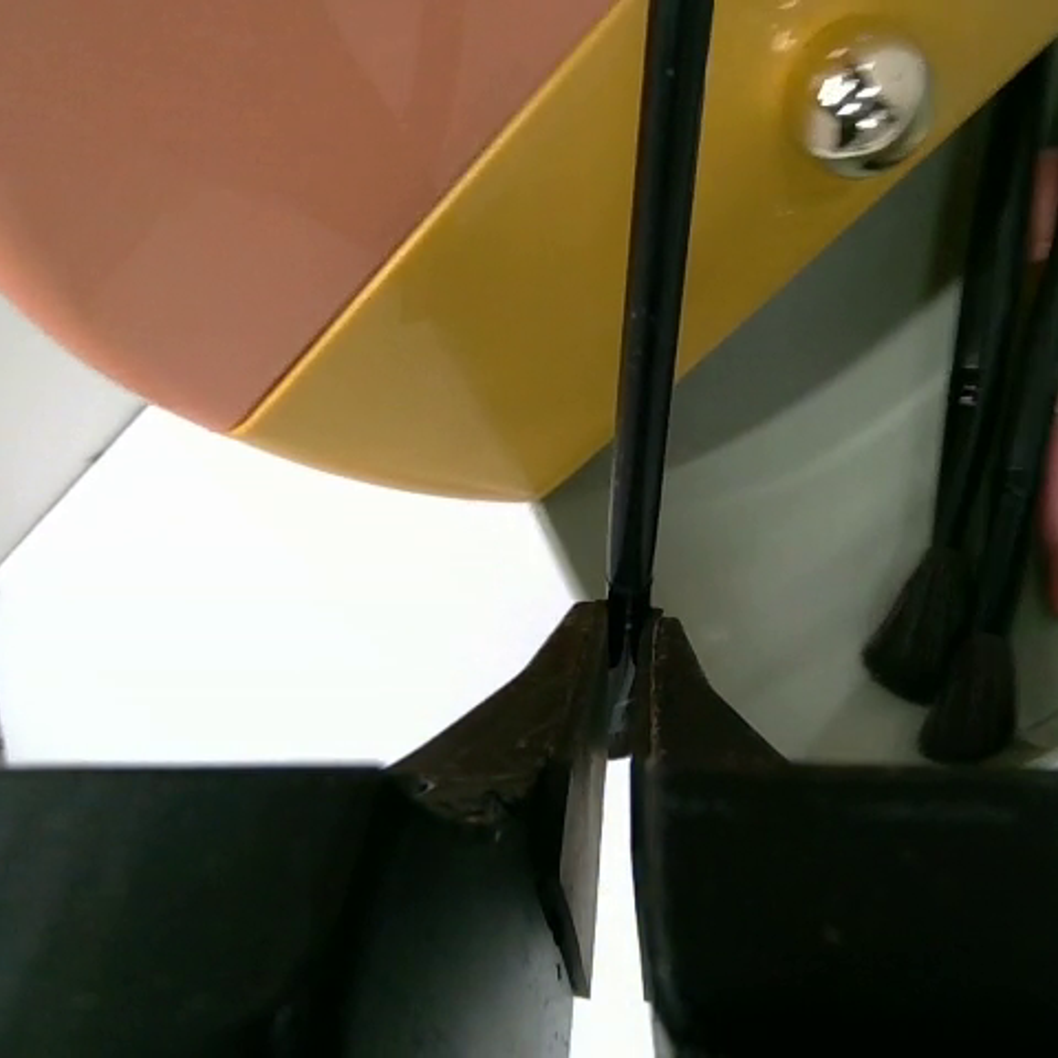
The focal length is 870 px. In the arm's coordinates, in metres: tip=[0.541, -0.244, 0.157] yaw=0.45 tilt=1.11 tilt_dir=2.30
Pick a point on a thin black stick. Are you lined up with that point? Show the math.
Thin black stick: pixel (664, 76)
Spot straight below the gripper: (787, 646)
Offset right in the picture ≈ 0.034 m (measured in the arm's xy plane; from this camera angle, the point appears left of the landing spot)
Offset up in the picture ≈ 0.060 m
Picture right, in the arm's axes = (cos(yaw), sin(yaw)) = (cos(0.45), sin(0.45)) = (0.900, 0.435)
Picture up, in the arm's axes = (-sin(yaw), cos(yaw)) = (-0.435, 0.900)
Move = offset right × picture right + offset up × picture up = 0.034 × (0.900, 0.435) + 0.060 × (-0.435, 0.900) = (0.005, 0.069) m
Target = tip + move = (0.541, -0.244) + (0.005, 0.069) = (0.546, -0.175) m
Distance to move = √(0.005² + 0.069²) = 0.069 m
Lined up (within 0.02 m)? 0.069 ≥ 0.02, so no
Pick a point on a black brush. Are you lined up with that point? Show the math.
Black brush: pixel (929, 618)
Spot straight below the gripper: (787, 646)
Offset right in the picture ≈ 0.033 m
Offset up in the picture ≈ 0.007 m
Picture right, in the arm's axes = (cos(yaw), sin(yaw)) = (cos(0.45), sin(0.45)) = (0.900, 0.435)
Picture up, in the arm's axes = (-sin(yaw), cos(yaw)) = (-0.435, 0.900)
Move = offset right × picture right + offset up × picture up = 0.033 × (0.900, 0.435) + 0.007 × (-0.435, 0.900) = (0.027, 0.021) m
Target = tip + move = (0.541, -0.244) + (0.027, 0.021) = (0.568, -0.223) m
Distance to move = √(0.027² + 0.021²) = 0.034 m
Lined up (within 0.02 m)? 0.034 ≥ 0.02, so no
